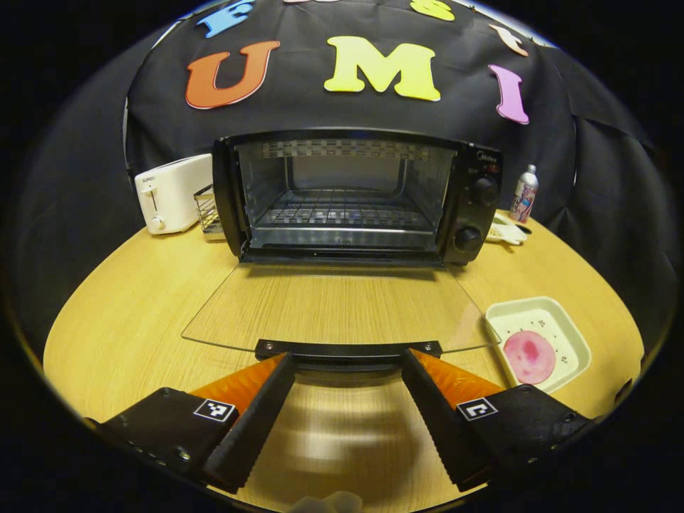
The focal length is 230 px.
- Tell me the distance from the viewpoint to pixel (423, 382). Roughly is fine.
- 4 in
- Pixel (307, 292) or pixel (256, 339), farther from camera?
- Pixel (307, 292)
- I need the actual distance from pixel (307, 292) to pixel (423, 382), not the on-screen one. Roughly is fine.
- 7 in
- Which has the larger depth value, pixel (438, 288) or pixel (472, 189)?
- Pixel (438, 288)
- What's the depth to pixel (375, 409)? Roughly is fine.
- 5 in
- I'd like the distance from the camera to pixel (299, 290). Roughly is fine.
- 10 in
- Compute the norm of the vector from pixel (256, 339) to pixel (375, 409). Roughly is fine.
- 5 in
